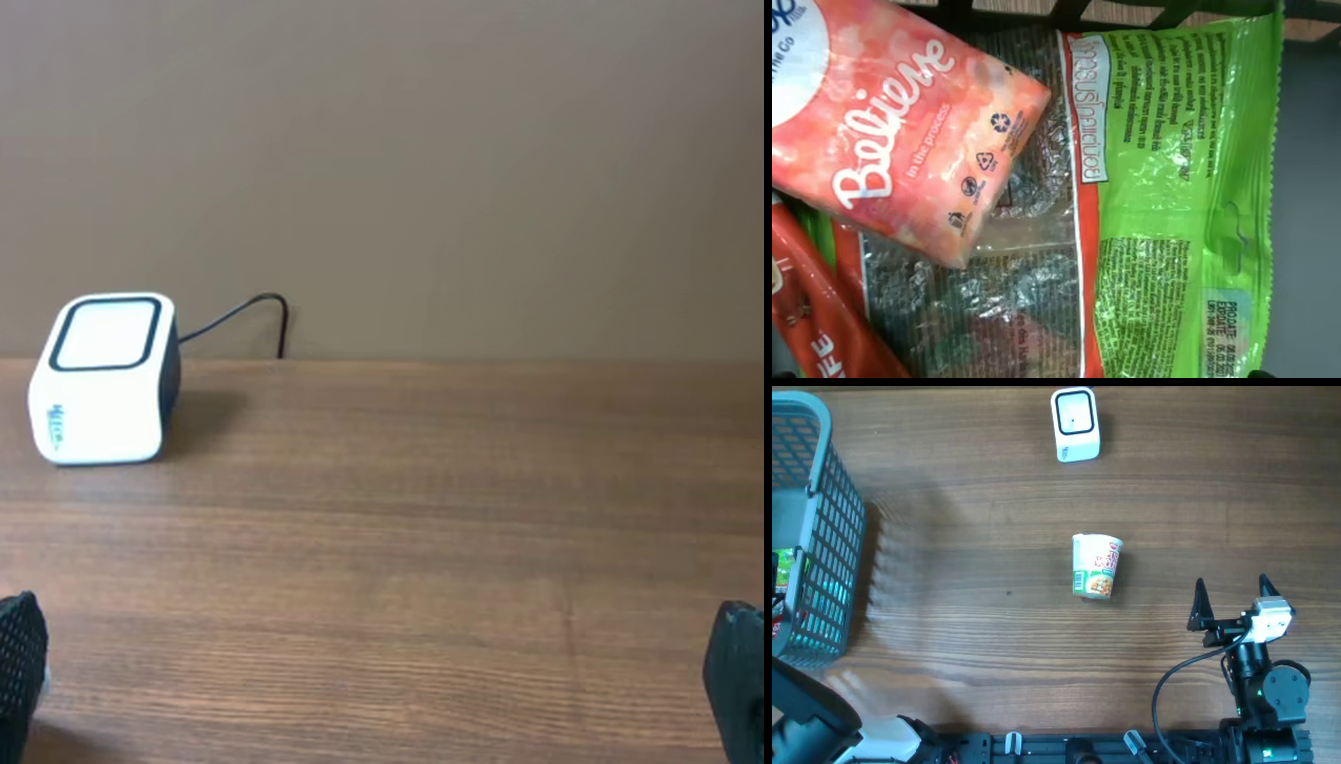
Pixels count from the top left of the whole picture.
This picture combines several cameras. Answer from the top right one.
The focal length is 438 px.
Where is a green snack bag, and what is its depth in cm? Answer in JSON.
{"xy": [1171, 201], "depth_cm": 14.8}
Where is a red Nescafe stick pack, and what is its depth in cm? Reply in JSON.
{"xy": [809, 334], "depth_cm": 12.2}
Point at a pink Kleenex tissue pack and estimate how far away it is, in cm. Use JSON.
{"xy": [862, 121], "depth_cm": 9.4}
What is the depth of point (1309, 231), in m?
0.207
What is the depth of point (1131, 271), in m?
0.149
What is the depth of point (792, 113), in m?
0.092
